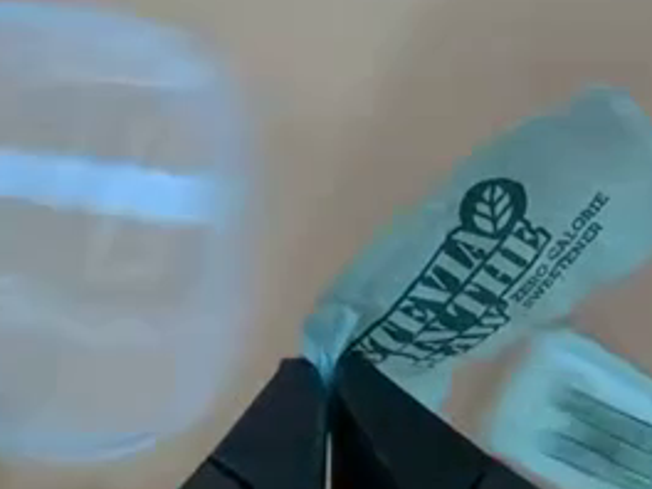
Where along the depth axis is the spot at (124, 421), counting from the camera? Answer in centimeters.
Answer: 21 cm
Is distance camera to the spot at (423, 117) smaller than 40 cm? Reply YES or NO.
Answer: YES
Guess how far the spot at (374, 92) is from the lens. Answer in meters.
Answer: 0.19 m
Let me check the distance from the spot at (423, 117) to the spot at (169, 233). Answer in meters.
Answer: 0.07 m
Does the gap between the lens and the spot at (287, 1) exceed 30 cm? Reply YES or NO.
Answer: NO
